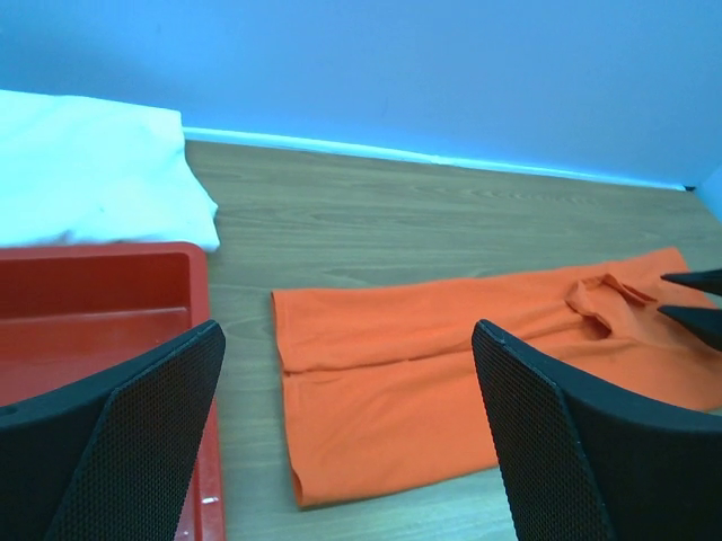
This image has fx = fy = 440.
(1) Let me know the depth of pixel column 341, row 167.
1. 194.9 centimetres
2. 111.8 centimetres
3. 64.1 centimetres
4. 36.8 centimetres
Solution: 3
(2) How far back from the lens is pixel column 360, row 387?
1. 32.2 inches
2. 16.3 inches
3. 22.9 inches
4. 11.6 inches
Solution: 2
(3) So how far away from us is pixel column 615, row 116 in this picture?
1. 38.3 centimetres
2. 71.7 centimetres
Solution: 2
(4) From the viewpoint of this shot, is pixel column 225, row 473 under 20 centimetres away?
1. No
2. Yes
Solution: 1
